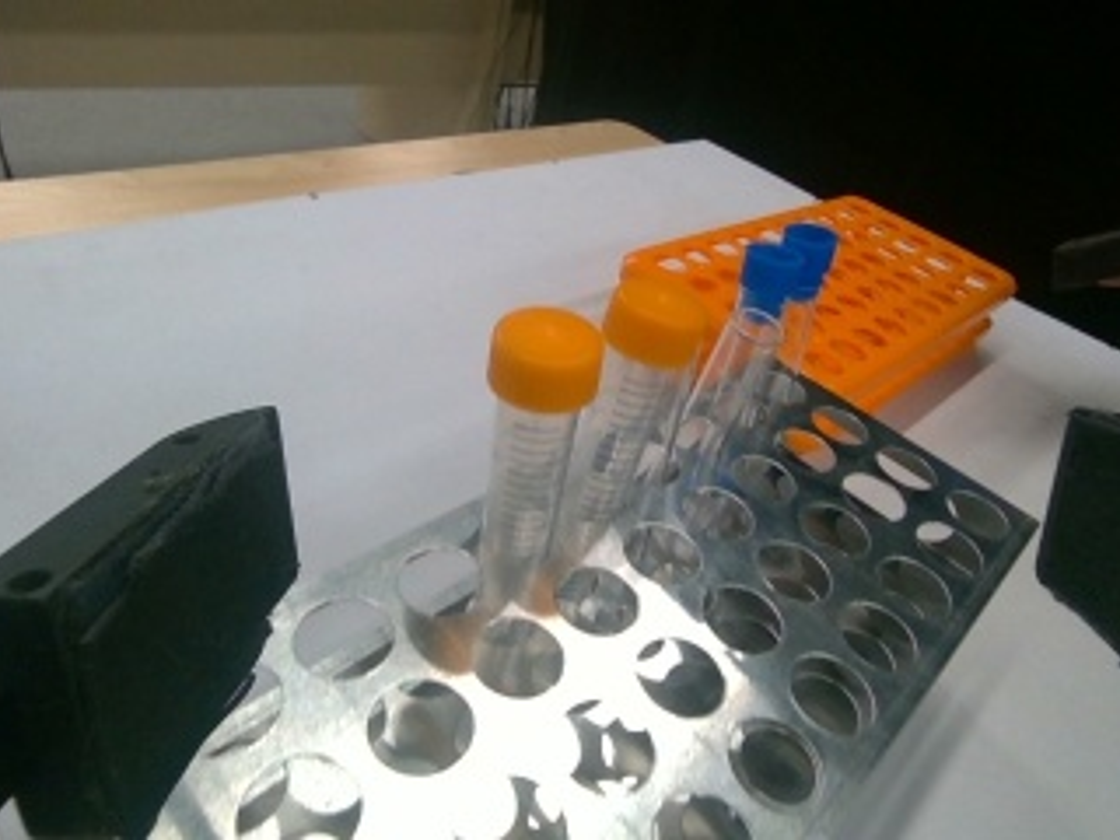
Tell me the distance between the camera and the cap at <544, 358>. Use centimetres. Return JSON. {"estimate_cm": 13.6}
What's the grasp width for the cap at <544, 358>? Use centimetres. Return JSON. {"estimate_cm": 2.0}
